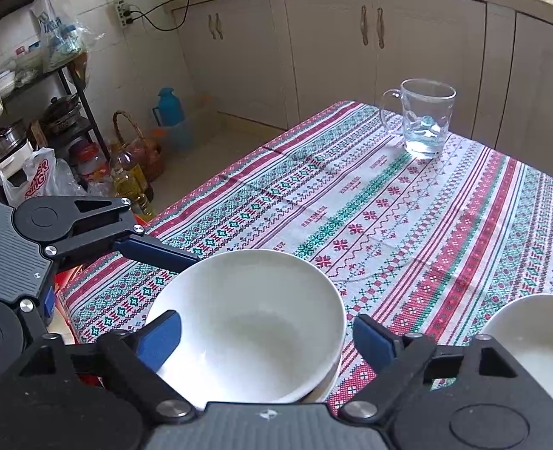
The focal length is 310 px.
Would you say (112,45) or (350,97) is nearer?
(350,97)

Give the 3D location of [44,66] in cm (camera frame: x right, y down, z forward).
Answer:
(-90.3, -64.7, 88.1)

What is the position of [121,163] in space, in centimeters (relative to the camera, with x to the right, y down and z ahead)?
(-66.0, -27.3, 123.1)

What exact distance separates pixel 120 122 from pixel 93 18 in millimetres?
617

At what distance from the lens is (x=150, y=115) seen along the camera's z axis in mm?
1637

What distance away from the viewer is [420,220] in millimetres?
329

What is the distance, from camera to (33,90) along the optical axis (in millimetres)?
1119

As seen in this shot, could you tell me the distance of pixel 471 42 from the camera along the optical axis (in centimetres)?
66.5

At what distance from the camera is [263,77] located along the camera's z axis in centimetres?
135.4

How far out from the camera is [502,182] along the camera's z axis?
0.357 meters

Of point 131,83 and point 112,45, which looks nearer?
point 112,45

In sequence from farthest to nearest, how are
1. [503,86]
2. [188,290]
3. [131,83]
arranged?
[131,83], [503,86], [188,290]

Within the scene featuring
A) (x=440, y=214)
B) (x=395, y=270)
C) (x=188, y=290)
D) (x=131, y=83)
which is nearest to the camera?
(x=188, y=290)

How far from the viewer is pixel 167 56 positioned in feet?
5.122

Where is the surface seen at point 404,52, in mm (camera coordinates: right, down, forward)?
(410, -554, 845)

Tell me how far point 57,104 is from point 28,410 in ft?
5.174

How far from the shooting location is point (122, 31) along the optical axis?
1.310m

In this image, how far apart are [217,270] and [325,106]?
1185 millimetres

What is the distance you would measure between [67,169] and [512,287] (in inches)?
51.40

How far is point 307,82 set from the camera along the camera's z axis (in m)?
1.206

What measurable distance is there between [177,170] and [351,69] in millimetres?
970

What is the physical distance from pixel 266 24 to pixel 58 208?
1281mm
